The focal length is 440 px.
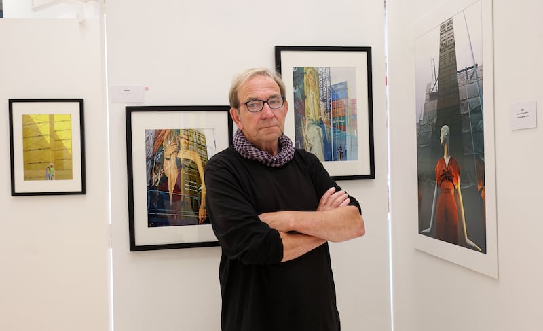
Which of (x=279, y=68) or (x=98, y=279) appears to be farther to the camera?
(x=98, y=279)

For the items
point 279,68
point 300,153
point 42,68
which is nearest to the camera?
point 300,153

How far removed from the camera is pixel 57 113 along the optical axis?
3414 millimetres

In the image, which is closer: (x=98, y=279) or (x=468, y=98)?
(x=468, y=98)

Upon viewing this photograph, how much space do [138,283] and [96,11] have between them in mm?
2563

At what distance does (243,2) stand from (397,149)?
1.17 metres

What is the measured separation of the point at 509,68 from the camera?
1.58 m

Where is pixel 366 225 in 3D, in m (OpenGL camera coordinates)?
(0.54, -0.34, -2.53)

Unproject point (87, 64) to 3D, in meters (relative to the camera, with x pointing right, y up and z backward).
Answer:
(-1.45, 0.80, -3.49)

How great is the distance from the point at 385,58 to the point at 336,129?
1.70ft

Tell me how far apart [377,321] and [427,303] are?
15.8 inches

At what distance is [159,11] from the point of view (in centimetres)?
231

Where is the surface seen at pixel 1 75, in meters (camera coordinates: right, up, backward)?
(-2.08, 0.69, -3.39)

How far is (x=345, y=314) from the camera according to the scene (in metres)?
2.49

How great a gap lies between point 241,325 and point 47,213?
2395mm

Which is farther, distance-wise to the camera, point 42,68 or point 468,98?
point 42,68

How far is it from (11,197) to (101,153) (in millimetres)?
738

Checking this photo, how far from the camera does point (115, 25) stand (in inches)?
89.7

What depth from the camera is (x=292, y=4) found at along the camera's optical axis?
2.44m

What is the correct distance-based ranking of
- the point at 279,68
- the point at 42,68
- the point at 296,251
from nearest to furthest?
the point at 296,251 → the point at 279,68 → the point at 42,68

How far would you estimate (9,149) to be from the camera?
3418 mm

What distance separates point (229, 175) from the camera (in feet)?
5.58

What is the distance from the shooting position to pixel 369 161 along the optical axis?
248 centimetres
